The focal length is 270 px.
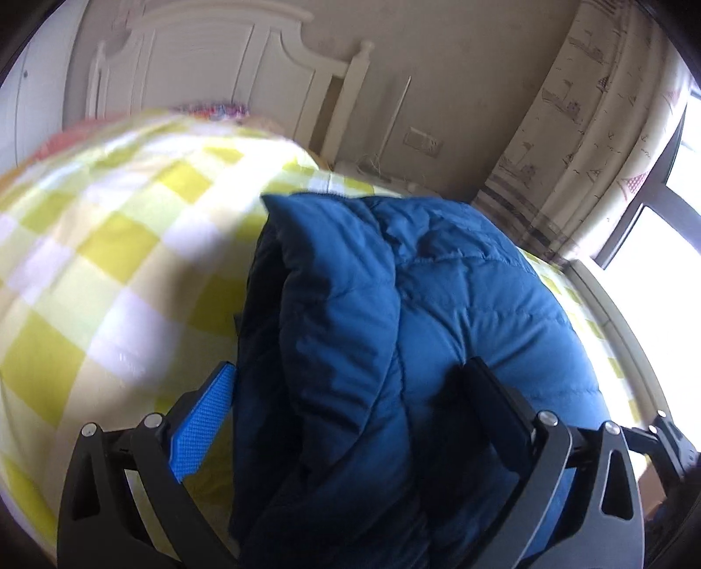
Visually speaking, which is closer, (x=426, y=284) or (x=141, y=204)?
(x=426, y=284)

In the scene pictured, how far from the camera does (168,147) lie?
0.247 m

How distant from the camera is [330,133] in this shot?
3.251 feet

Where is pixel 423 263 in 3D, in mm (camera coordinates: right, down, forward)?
(36, -12, 134)

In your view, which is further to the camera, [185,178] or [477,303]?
[185,178]

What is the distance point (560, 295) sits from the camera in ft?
1.547

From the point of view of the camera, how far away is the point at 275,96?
2.872 ft

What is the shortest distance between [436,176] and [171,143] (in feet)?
3.727

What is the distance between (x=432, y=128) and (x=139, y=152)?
1.113 m

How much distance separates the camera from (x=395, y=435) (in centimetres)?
8.9

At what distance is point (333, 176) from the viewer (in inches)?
18.25

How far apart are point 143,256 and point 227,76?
111.7 centimetres

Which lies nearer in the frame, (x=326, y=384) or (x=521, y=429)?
(x=521, y=429)

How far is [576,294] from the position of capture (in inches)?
21.07

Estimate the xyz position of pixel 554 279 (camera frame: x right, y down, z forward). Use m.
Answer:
(0.504, -0.021, 0.533)

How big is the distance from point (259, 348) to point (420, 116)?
118.2 centimetres

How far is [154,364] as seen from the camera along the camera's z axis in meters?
0.137
